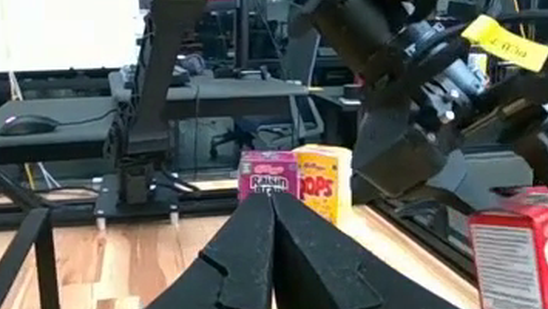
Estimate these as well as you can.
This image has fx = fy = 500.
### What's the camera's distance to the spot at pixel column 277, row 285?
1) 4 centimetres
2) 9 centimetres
2) 9 centimetres

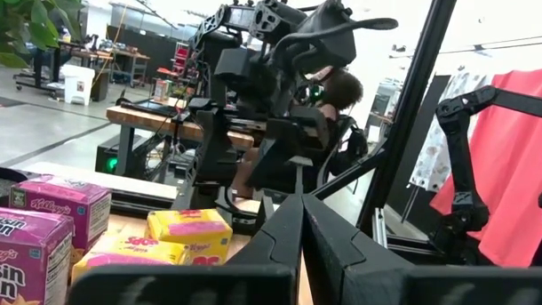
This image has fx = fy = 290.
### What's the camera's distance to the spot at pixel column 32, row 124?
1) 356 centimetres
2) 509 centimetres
1) 356 centimetres

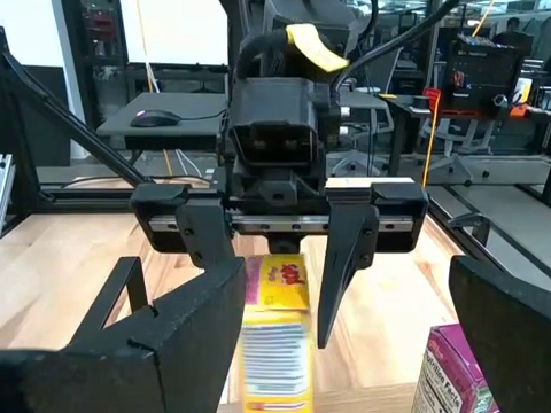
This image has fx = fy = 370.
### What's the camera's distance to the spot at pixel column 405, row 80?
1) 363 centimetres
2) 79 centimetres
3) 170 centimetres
1) 363 centimetres

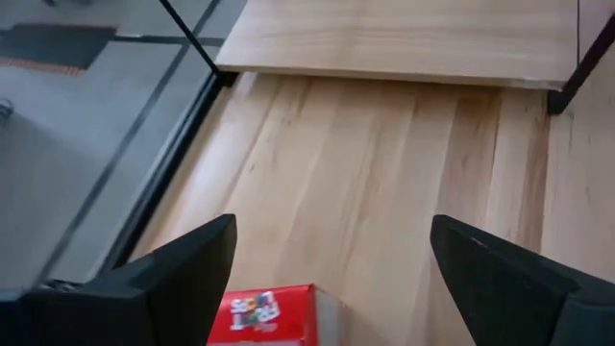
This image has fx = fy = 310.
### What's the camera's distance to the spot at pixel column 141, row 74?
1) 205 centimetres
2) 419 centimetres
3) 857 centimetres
1) 205 centimetres

